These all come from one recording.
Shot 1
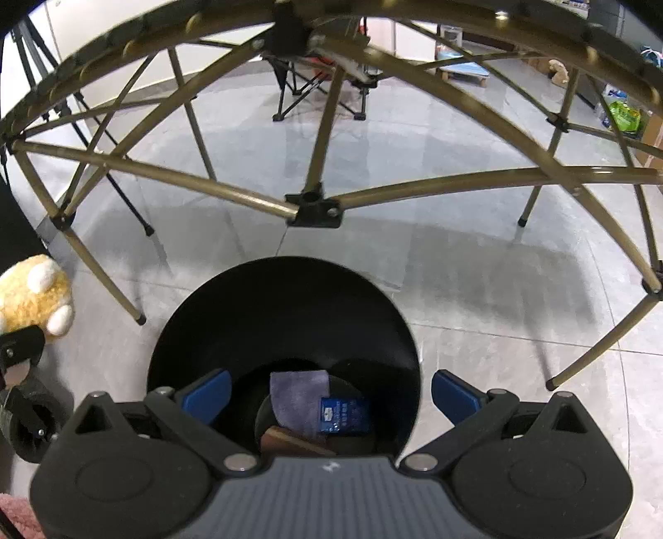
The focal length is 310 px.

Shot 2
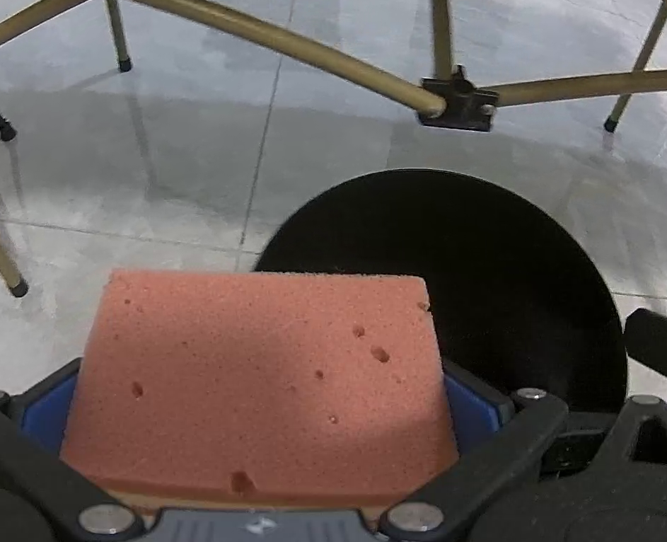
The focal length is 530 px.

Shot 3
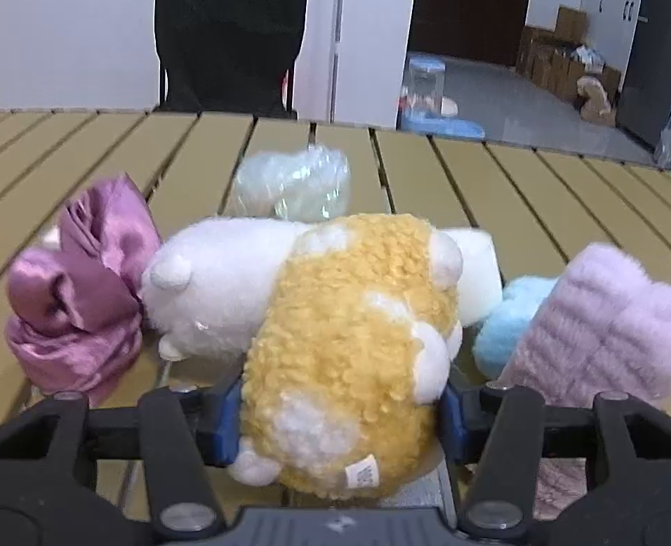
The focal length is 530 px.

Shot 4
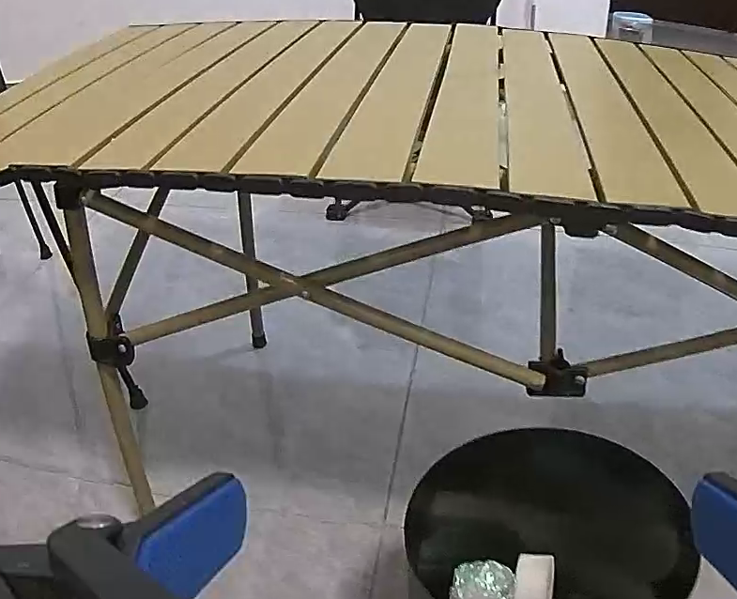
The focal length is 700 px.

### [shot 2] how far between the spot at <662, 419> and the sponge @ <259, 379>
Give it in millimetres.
approx. 91 millimeters

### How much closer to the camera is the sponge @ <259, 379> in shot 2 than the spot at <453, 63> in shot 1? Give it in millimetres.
271 millimeters

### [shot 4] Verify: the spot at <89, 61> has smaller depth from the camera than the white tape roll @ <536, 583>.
nope

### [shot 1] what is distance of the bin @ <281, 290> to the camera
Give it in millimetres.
approx. 299 millimeters

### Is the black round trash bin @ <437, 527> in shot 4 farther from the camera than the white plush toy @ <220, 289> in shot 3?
yep

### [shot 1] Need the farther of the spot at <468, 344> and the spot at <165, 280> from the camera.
the spot at <165, 280>

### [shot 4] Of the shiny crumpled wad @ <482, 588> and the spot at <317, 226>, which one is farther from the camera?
the spot at <317, 226>

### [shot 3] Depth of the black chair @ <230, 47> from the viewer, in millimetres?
approx. 1110 millimeters

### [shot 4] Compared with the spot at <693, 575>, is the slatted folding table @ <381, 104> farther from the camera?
yep

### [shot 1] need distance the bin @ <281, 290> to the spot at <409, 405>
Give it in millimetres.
approx. 161 millimeters

